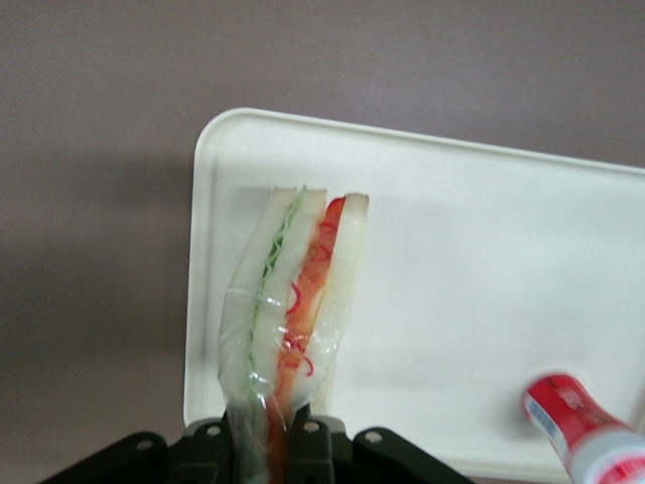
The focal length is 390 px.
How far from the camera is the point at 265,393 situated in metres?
0.12

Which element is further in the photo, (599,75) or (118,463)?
(599,75)

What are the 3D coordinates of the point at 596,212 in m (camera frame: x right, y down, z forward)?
(0.200, -0.026, 0.287)

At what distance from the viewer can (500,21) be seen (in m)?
0.25

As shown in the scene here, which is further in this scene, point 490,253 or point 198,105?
point 490,253

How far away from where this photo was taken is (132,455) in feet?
0.33

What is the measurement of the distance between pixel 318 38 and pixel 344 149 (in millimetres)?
72

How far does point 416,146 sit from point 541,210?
0.346ft

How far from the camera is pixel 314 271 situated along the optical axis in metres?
0.15

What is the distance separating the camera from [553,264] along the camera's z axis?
0.971 feet

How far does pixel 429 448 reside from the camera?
0.33 meters

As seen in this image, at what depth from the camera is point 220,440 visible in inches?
4.29

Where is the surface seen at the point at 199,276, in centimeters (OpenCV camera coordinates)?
(-9.3, 2.2, 28.8)

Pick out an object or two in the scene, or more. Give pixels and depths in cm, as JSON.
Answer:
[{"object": "sandwich", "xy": [286, 301], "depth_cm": 14.0}]

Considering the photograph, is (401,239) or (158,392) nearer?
(401,239)

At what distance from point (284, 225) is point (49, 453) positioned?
0.32 meters

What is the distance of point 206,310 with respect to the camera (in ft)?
0.96

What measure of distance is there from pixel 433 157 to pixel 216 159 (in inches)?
5.93
